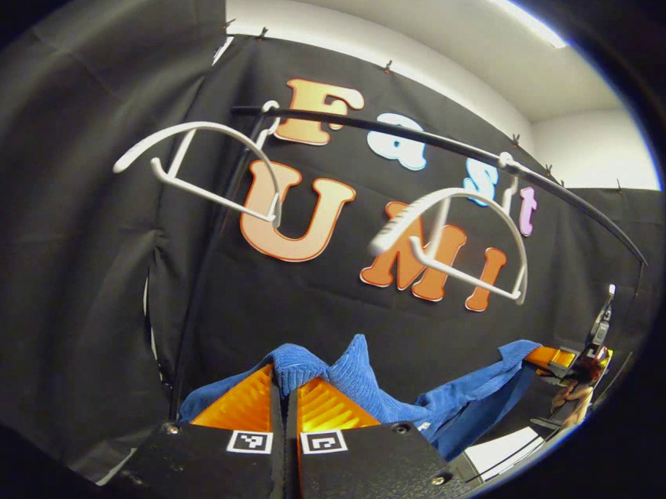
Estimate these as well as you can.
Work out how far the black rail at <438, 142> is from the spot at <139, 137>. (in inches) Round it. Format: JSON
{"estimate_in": 25}
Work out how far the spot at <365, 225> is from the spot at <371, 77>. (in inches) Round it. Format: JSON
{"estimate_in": 25}
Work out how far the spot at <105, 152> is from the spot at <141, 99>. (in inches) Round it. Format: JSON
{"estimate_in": 7}
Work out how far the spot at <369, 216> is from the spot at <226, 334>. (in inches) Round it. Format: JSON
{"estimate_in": 25}
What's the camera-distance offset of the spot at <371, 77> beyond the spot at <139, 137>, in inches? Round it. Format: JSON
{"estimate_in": 12}
